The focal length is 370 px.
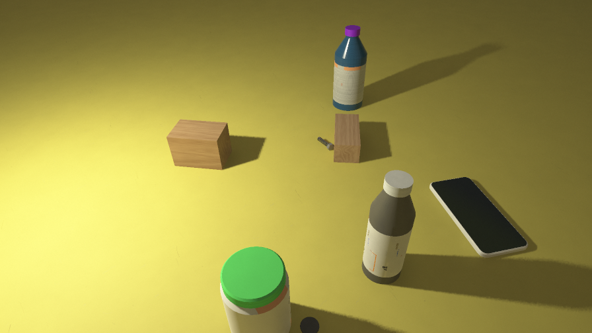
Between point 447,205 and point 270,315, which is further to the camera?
point 447,205

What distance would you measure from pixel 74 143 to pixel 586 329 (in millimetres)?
866

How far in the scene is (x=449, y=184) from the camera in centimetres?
60.3

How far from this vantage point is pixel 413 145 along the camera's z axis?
705 millimetres

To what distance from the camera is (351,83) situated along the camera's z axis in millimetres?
769

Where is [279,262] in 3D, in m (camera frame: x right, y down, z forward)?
(-0.017, 0.098, 0.376)

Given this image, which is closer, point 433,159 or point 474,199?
point 474,199

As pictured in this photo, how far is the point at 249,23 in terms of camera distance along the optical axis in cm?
129.0

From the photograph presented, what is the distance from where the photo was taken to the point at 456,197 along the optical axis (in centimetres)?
57.9

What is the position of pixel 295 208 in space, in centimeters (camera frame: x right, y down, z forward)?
(-0.1, 6.6, 58.0)

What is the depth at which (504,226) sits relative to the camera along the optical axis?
0.530m

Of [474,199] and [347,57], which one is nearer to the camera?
[474,199]

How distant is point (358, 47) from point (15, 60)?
100.6 cm

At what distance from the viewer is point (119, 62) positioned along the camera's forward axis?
3.438 feet

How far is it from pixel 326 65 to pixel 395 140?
374 mm

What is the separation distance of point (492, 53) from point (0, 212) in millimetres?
1188

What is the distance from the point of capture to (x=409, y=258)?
19.73 inches

